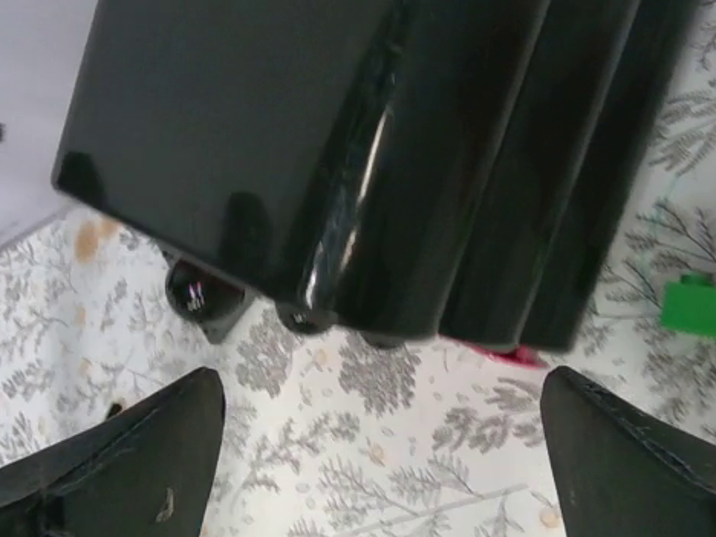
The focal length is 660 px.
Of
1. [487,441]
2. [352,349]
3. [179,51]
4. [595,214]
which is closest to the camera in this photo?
[179,51]

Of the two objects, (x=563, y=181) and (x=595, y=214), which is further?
(x=595, y=214)

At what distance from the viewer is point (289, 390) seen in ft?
1.418

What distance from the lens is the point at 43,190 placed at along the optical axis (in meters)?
0.630

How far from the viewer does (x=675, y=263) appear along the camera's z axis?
29.4 centimetres

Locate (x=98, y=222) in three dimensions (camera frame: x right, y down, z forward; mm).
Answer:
(-232, -41, 606)

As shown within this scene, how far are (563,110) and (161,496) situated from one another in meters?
0.185

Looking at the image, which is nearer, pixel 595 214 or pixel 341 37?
pixel 341 37

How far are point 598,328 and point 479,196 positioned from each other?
0.140 m

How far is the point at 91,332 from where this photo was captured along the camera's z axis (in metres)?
0.592

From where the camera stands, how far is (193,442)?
126mm

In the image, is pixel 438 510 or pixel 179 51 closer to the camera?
pixel 179 51

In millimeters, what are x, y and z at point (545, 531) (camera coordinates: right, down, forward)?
(92, 129, 313)

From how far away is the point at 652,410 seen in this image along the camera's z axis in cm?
29.1

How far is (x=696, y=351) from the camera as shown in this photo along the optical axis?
28.3 centimetres

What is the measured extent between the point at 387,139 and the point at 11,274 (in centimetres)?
63.9

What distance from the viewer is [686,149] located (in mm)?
299

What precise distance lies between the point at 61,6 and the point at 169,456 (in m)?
0.385

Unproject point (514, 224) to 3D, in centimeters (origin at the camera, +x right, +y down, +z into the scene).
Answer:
(5.5, -1.5, 23.1)

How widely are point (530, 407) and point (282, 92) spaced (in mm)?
208

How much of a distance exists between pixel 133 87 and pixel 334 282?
12.1cm

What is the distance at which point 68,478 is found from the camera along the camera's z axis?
8.4 cm

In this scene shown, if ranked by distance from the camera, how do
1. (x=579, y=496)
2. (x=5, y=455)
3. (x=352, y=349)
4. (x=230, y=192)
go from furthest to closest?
(x=5, y=455)
(x=352, y=349)
(x=230, y=192)
(x=579, y=496)
